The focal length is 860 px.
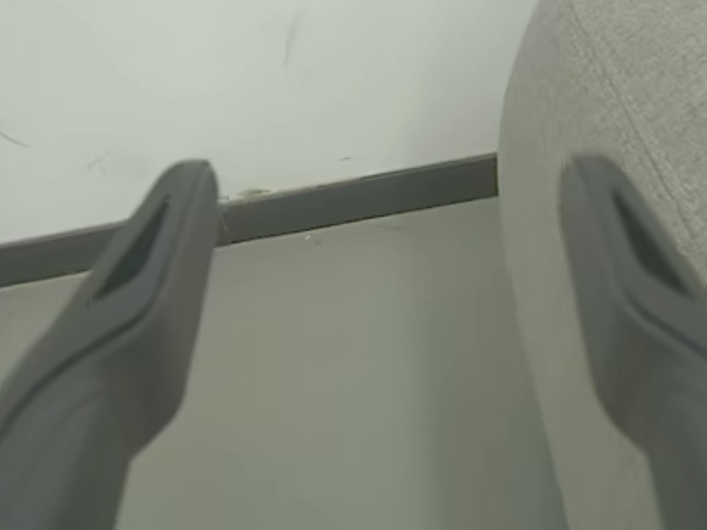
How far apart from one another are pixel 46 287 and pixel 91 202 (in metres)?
0.106

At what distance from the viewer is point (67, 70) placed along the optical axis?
2.355 ft

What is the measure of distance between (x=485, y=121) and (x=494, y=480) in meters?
0.327

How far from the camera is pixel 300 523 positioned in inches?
24.00

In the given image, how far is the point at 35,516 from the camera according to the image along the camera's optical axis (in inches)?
2.77

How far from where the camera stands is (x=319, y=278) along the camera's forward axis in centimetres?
78.6

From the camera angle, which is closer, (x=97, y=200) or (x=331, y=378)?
(x=331, y=378)

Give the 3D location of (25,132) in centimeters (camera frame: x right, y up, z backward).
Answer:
(-29.0, 12.0, -75.7)

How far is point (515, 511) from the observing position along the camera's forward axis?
1.929 feet

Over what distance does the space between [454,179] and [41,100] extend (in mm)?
380

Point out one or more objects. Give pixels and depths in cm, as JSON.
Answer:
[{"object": "dark baseboard", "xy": [343, 200], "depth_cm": 82.1}]

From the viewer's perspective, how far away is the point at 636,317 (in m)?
0.082

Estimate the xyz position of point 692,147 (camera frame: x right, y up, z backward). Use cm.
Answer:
(10.7, 3.7, -26.6)

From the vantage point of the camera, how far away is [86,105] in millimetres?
742

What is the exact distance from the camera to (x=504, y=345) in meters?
0.690

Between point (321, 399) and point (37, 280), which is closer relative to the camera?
point (321, 399)

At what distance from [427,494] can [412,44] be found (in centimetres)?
36.3
